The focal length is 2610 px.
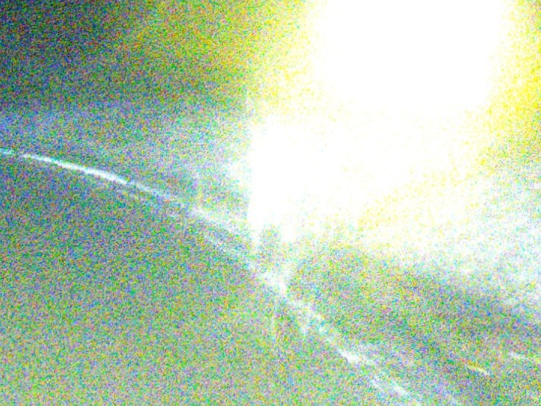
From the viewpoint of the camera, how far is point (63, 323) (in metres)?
17.6

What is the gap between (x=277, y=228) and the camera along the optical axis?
27.1 meters

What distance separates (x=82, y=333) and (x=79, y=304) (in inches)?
105

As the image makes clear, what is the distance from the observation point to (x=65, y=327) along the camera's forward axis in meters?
16.8

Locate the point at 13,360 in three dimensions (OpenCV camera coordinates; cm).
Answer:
(-149, 91, 1506)

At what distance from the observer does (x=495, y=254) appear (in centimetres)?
2246

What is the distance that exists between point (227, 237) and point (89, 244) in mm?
1433

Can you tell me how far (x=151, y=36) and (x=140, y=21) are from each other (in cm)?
20

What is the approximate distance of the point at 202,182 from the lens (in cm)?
2723

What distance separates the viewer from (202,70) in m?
27.1

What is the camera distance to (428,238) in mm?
27150

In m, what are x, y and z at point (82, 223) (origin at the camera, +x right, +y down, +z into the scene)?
(-1.96, 0.21, 27.15)

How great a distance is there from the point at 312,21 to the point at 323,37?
0.20m

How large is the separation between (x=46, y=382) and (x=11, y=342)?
2.10 metres

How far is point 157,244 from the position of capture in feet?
89.0

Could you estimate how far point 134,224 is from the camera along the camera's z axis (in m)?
27.2

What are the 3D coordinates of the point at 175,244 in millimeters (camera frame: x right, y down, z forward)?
(-987, 434, 27061)
